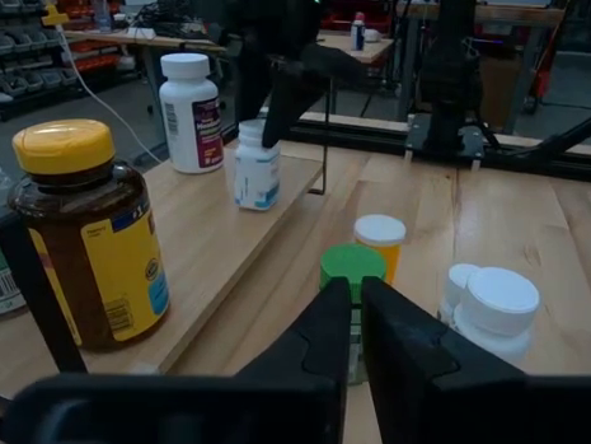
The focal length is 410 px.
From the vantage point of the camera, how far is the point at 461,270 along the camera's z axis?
1.004ft

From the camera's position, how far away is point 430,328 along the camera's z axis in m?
0.073

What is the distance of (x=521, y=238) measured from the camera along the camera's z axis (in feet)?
1.541

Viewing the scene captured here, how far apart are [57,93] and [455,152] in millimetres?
3933

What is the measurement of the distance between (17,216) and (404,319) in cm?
14.9

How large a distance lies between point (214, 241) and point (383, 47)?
1.768 m

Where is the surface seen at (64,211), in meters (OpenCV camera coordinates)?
(-0.121, -0.005, 0.223)

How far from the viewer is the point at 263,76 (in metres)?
0.415

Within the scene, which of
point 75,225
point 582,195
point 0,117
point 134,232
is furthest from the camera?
point 0,117

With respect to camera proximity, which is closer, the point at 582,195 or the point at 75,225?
the point at 75,225

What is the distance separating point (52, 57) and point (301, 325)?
4459mm

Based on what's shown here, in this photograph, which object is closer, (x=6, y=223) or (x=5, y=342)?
(x=6, y=223)

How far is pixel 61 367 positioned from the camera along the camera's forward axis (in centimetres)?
19.2

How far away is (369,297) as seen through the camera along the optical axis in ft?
0.300

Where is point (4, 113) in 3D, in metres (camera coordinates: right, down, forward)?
(-2.256, -0.839, 3.342)

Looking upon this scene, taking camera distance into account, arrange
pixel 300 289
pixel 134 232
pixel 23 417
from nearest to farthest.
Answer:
pixel 23 417 → pixel 134 232 → pixel 300 289

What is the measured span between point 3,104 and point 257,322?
12.559ft

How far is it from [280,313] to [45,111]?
3.899m

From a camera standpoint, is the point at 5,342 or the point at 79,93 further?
the point at 79,93

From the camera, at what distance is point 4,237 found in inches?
6.12

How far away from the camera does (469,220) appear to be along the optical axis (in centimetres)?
50.6

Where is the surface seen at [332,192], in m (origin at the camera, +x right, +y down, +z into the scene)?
(0.052, -0.040, 0.573)

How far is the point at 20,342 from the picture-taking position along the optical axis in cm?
28.1
